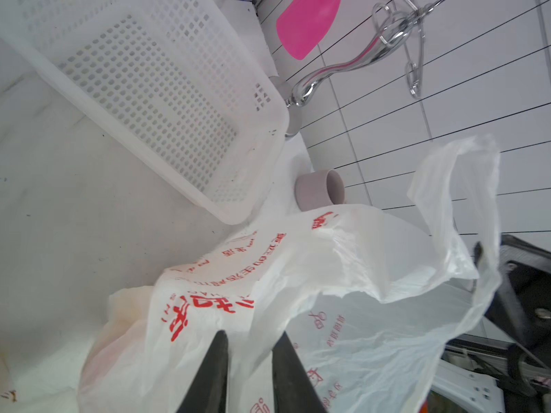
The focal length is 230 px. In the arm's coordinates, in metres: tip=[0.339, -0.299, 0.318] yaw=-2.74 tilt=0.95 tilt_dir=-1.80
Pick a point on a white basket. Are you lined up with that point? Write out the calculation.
White basket: at (153, 65)
Spot straight below the gripper: (241, 338)
Error right in the picture ≈ 0.027 m (as if seen from straight overhead; perspective puts the point's pixel left of the landing spot)
Error up in the picture ≈ 0.345 m
Picture right, in the arm's axes = (cos(yaw), sin(yaw)) = (cos(-2.74), sin(-2.74)) = (-0.920, -0.391)
Picture up, in the arm's axes = (-sin(yaw), cos(yaw)) = (0.391, -0.920)
Move = error right * picture right + error up * picture up = 0.027 * (-0.920, -0.391) + 0.345 * (0.391, -0.920) = (0.110, -0.328) m
Target = tip + move = (0.339, -0.299) + (0.110, -0.328) = (0.449, -0.627) m
Distance to move = sqrt(0.110^2 + (-0.328)^2) = 0.346 m
Lined up (within 0.02 m)? 0.346 >= 0.02, so no
